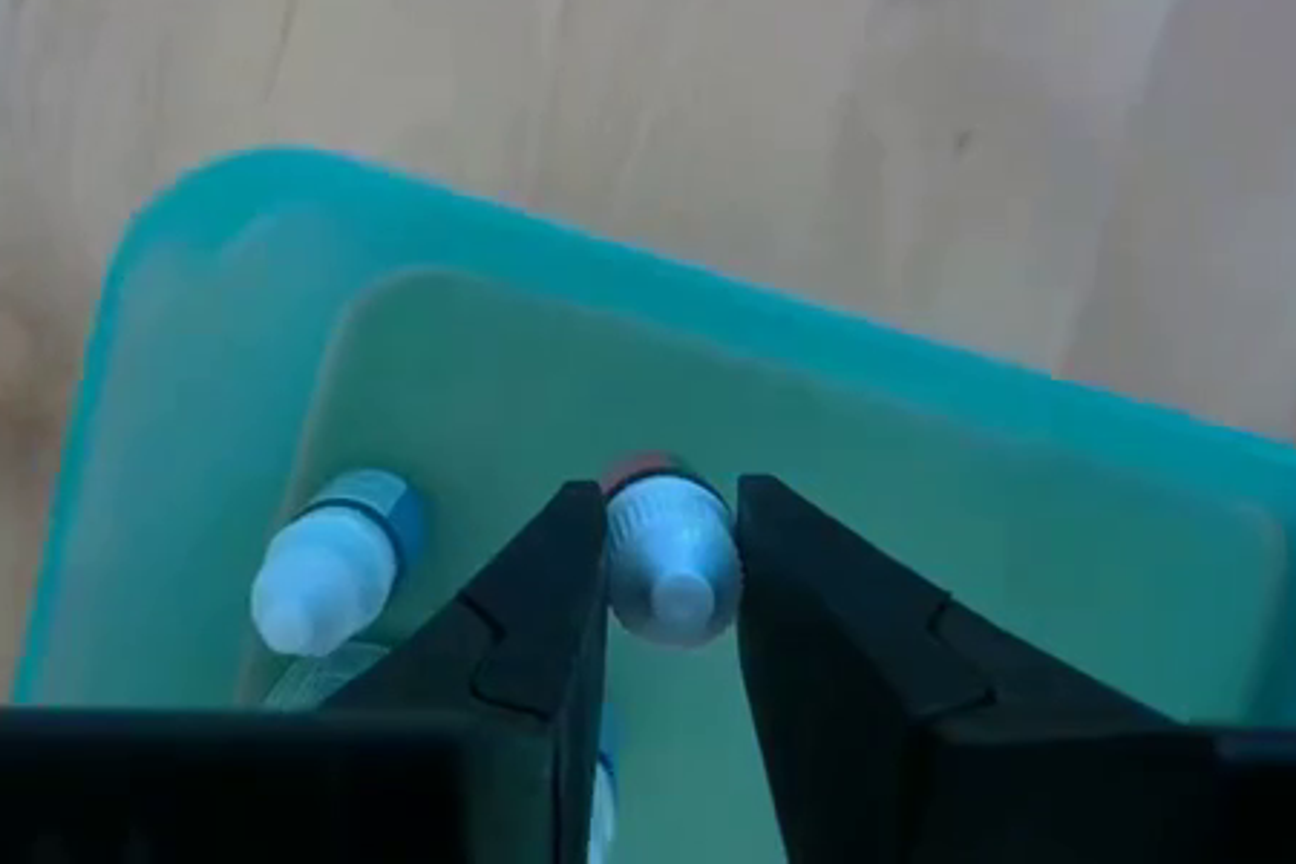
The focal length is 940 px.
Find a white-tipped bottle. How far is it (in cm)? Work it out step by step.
Position in the image: (344, 551)
Endpoints: (295, 521), (382, 608)
Size in pixels = sqrt((382 - 295)^2 + (608 - 521)^2) = 123 px
Physical size ≈ 1.7 cm
Distance from the camera = focal length * physical size / size in pixels = 940 * 1.7 / 123 = 13.0 cm
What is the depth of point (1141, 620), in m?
0.159
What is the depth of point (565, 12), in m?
0.157
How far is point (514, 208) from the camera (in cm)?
15.6
